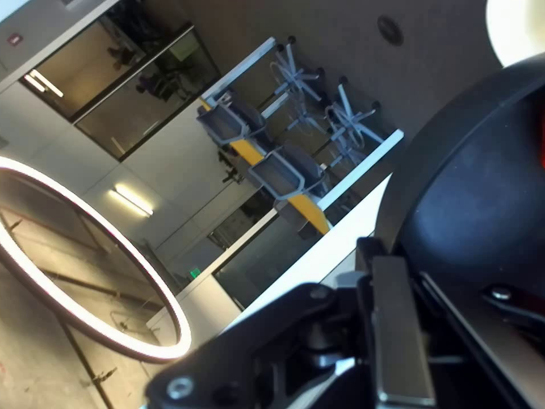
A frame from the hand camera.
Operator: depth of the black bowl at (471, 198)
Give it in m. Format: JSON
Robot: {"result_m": 0.21}
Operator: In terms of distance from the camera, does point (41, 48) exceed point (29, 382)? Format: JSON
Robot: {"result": true}
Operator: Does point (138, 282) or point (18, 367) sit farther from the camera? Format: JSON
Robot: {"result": "point (138, 282)"}
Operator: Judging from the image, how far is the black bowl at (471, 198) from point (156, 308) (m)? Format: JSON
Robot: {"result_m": 5.88}
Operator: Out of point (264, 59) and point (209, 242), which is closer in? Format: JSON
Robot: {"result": "point (264, 59)"}
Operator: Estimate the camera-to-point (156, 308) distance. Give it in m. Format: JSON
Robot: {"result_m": 5.68}
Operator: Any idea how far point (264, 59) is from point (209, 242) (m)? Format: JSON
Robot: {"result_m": 3.75}
